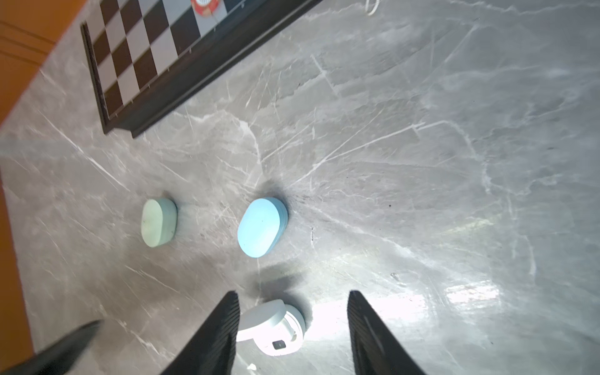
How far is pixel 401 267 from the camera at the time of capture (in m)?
0.18

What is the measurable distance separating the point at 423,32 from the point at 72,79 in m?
0.56

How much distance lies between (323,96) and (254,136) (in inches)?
3.34

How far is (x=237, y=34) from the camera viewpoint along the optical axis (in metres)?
0.21

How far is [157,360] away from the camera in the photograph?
315 millimetres

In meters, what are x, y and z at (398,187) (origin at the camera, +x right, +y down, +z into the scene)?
(0.090, 0.005, 0.180)

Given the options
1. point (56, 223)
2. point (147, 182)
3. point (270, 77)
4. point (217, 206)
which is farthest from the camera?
point (56, 223)

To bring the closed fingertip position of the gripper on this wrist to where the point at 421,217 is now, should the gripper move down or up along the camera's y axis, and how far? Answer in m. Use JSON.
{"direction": "up", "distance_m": 0.023}

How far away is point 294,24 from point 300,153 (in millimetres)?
122

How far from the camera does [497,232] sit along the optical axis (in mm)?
155

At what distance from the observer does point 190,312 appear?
284 mm

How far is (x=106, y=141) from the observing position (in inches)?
13.80

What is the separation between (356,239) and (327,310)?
75mm

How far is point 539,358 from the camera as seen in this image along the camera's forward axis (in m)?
0.15

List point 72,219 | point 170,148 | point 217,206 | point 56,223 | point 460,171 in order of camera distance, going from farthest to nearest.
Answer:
1. point 56,223
2. point 72,219
3. point 170,148
4. point 217,206
5. point 460,171

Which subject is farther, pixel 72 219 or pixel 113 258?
pixel 72 219

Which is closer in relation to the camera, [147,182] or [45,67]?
[147,182]

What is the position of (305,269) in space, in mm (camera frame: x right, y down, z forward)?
(13, 85, 217)

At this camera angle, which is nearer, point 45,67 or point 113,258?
point 113,258

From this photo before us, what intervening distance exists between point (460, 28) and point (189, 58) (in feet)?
0.80

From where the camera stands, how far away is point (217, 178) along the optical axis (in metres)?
0.26

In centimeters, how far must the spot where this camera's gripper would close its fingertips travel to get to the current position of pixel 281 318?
11.4

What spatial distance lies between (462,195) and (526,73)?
8.8 centimetres

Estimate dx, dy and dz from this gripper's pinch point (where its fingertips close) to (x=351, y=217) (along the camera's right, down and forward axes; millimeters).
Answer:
(55, -19, 102)

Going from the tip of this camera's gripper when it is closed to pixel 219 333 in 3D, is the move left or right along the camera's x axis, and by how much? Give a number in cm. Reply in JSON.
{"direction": "left", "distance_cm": 2.4}

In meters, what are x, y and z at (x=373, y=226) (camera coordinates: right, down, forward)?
(0.072, 0.038, 0.189)

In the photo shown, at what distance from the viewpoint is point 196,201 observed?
0.27 meters
